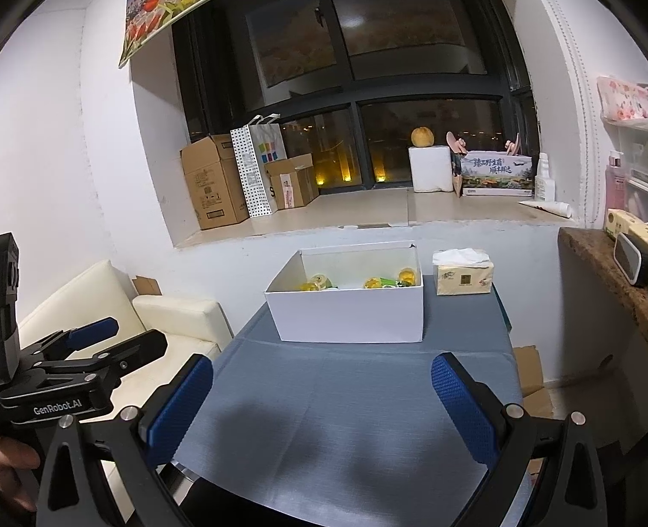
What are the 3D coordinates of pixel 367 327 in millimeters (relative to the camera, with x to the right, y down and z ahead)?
(78, 113, 453)

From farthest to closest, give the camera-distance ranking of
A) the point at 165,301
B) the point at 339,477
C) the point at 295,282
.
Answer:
the point at 165,301
the point at 295,282
the point at 339,477

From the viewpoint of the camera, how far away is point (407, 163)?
3.617ft

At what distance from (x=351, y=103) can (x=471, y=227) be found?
78.3cm

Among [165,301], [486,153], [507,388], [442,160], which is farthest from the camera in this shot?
[165,301]

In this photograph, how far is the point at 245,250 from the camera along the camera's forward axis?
0.860 meters

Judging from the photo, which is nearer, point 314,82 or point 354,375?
point 354,375

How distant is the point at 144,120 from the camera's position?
30.39 inches

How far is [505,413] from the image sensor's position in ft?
0.201

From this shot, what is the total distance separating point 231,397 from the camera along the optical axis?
1.305 ft

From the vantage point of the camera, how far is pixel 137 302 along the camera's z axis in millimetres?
1131

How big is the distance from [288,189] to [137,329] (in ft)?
3.516

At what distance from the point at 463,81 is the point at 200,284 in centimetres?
142.5

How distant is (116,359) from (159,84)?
1.268 m

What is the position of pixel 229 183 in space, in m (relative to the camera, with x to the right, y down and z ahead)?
(-0.380, -0.328, 0.986)

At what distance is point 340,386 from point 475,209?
627 millimetres

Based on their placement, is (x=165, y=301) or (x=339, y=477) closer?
(x=339, y=477)

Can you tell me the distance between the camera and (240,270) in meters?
0.908

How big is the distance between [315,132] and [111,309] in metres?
1.325

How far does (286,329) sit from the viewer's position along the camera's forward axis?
19.84 inches

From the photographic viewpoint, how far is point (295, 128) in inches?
46.09

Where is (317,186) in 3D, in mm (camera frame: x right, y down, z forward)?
(-32, -371, 1223)

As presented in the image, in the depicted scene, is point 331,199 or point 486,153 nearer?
point 486,153
